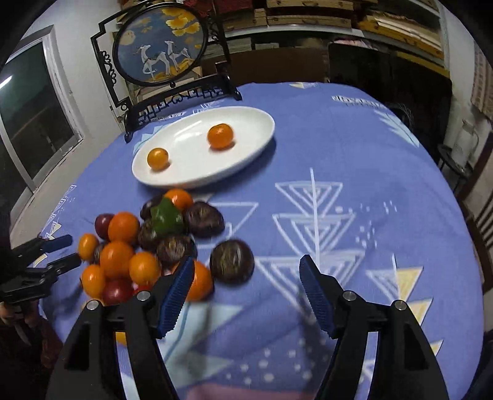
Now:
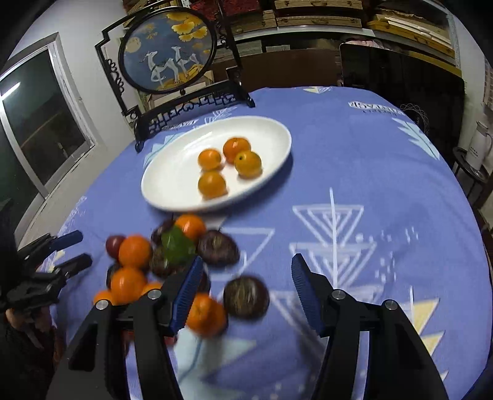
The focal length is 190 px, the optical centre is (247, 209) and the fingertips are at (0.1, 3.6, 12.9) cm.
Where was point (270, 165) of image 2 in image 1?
[255, 147]
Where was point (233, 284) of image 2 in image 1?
[219, 248]
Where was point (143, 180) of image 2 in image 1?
[133, 164]
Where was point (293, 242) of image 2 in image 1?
[276, 213]
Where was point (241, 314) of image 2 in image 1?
[226, 277]
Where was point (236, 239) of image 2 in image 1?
[222, 211]
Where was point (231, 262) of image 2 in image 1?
[217, 232]
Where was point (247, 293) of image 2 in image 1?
[233, 255]
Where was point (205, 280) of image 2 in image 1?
[191, 248]
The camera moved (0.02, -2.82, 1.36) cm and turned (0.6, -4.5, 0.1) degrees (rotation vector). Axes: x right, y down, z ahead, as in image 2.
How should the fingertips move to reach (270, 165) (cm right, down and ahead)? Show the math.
Match in image 1: (255, 147)
Lens distortion: too large to triangulate
Estimated depth: about 26.9 cm
Right of the camera: about 3.4 cm
Down from the camera: about -6.4 cm
From the fingertips = (right, down, depth) - fingertips = (3.4, -6.4, 26.9) - (0.1, 3.6, 12.9) = (3.3, -10.0, 14.0) cm
Between the fingers? no
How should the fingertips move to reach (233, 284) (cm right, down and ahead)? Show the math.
Match in image 1: (219, 248)
Lens distortion: too large to triangulate
Estimated depth: about 15.4 cm
Right of the camera: about -1.2 cm
Down from the camera: about 6.5 cm
From the fingertips = (right, down, depth) - fingertips = (-1.2, 6.5, 15.4) - (0.1, 3.6, 12.9) = (-1.3, 2.9, 2.5) cm
Between the fingers? no
